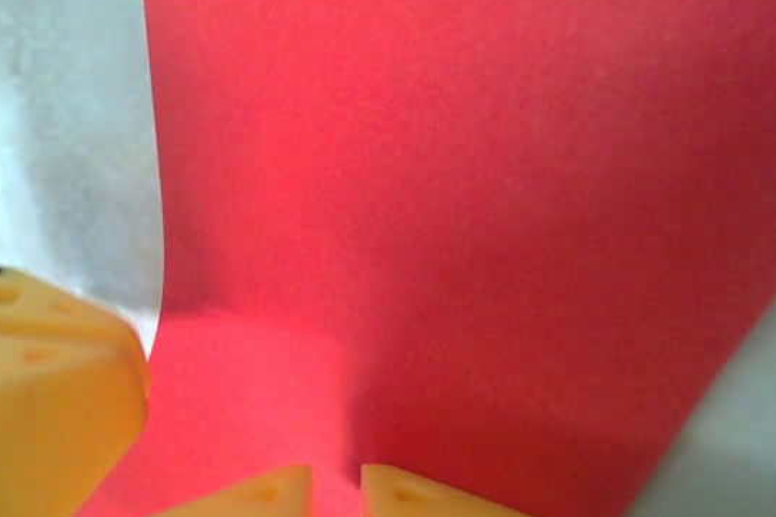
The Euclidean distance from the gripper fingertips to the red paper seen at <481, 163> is 6 cm.
